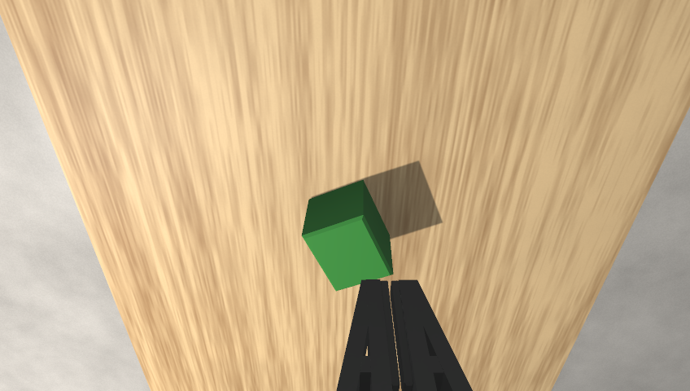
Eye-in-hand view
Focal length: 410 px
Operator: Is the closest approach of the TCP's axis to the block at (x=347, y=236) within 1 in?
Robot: No
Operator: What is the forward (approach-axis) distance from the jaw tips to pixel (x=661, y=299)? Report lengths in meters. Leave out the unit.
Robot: 0.107
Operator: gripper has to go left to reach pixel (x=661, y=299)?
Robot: No
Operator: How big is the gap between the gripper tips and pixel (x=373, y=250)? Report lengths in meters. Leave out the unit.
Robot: 0.095
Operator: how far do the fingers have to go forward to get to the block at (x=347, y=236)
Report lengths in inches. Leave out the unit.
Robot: 3.1
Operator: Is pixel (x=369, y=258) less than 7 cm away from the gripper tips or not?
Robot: No
